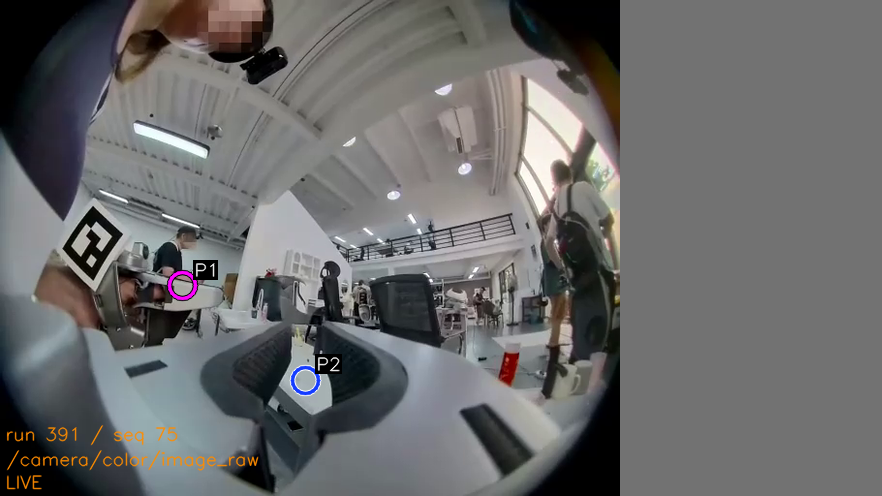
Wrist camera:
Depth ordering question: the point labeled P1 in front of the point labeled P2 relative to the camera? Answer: yep
